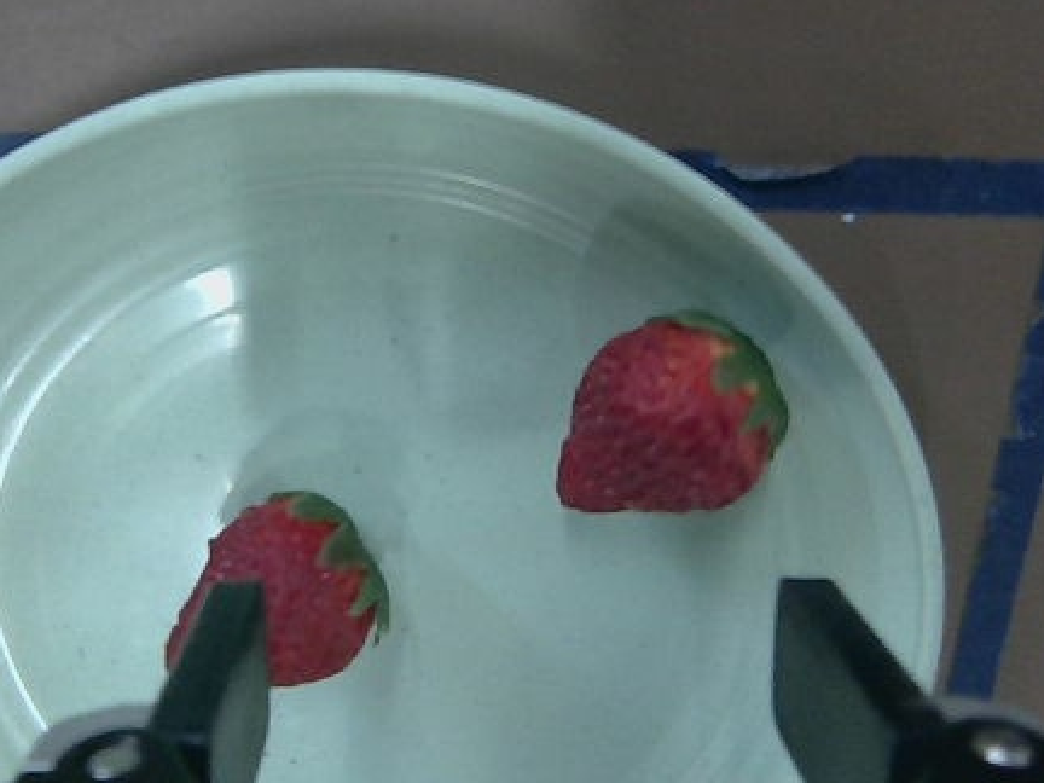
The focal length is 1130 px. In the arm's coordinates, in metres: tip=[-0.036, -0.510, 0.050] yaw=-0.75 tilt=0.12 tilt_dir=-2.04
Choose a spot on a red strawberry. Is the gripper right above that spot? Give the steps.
Red strawberry: pixel (680, 416)
Spot straight below the gripper: (501, 492)
Error right in the image ≈ 0.026 m
Error up in the image ≈ 0.024 m
Image right, in the arm's axes = (cos(yaw), sin(yaw)) = (cos(-0.75), sin(-0.75)) = (0.732, -0.682)
Image up, in the arm's axes = (-sin(yaw), cos(yaw)) = (0.682, 0.732)
Move = error right × image right + error up × image up = 0.026 × (0.732, -0.682) + 0.024 × (0.682, 0.732) = (0.035, 0.000) m
Goal = tip + move = (-0.036, -0.510) + (0.035, 0.000) = (-0.001, -0.510) m
Distance to move = √(0.035² + 0.000²) = 0.035 m
Lined up (within 0.02 m)? 0.035 ≥ 0.02, so no
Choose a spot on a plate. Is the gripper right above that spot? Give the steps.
Plate: pixel (218, 296)
Spot straight below the gripper: (501, 492)
Error right in the image ≈ -0.046 m
Error up in the image ≈ 0.038 m
Image right, in the arm's axes = (cos(yaw), sin(yaw)) = (cos(-0.75), sin(-0.75)) = (0.732, -0.682)
Image up, in the arm's axes = (-sin(yaw), cos(yaw)) = (0.682, 0.732)
Move = error right × image right + error up × image up = -0.046 × (0.732, -0.682) + 0.038 × (0.682, 0.732) = (-0.008, 0.059) m
Goal = tip + move = (-0.036, -0.510) + (-0.008, 0.059) = (-0.044, -0.451) m
Distance to move = √((-0.008)² + 0.059²) = 0.060 m
Lined up (within 0.02 m)? 0.060 ≥ 0.02, so no
